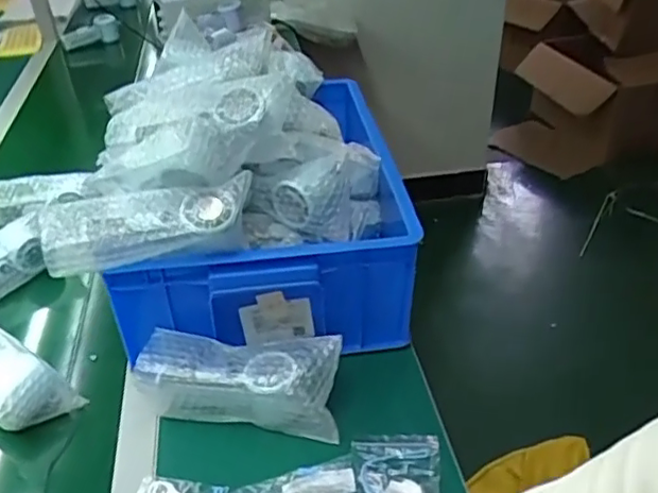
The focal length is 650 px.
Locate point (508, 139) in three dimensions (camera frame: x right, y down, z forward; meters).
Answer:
(0.712, -0.422, 2.560)

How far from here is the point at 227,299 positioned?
706 mm

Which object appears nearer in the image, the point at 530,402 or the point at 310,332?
the point at 310,332

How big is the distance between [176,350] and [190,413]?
0.228 ft

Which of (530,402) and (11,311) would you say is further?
(530,402)

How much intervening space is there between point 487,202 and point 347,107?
1.451 metres

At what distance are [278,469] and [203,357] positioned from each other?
0.150 meters

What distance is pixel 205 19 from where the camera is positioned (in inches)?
58.29

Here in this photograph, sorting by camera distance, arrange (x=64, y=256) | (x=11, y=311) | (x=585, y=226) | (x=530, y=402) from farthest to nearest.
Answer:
(x=585, y=226)
(x=530, y=402)
(x=11, y=311)
(x=64, y=256)

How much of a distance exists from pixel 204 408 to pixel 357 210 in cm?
28.2

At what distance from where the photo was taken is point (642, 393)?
1.766 metres

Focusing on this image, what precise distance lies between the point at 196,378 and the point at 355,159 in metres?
0.324

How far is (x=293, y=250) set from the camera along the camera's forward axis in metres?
0.666

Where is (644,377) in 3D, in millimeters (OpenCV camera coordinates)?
(866, 359, 1773)

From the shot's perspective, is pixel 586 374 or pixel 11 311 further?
pixel 586 374

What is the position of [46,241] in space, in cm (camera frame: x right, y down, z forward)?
(-26.5, -0.4, 60.7)

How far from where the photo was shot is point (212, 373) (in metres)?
0.664

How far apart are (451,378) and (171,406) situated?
1.160 m

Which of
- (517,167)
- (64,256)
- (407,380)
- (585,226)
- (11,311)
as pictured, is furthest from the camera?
(517,167)

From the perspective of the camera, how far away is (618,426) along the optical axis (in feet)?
5.726

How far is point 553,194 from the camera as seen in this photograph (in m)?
2.333

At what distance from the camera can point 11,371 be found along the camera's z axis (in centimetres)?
68.1

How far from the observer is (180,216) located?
0.634 metres
